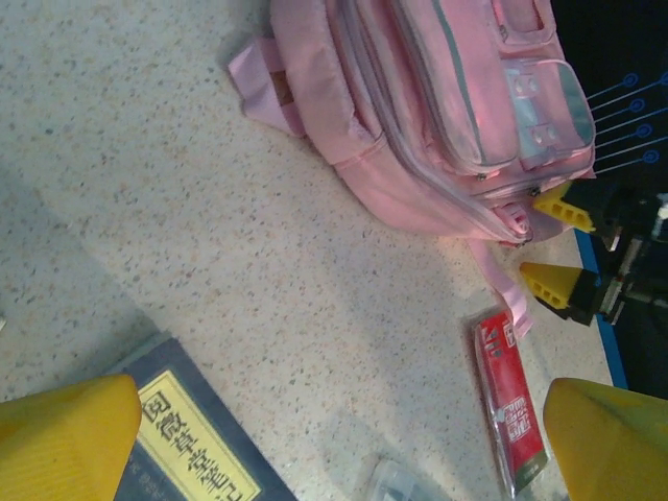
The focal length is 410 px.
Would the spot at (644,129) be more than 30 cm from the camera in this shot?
yes

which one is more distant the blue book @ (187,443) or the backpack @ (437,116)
backpack

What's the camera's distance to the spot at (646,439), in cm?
6.4

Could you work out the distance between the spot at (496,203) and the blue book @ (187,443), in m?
0.334

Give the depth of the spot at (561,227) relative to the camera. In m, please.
0.439

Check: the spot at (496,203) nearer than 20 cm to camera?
no

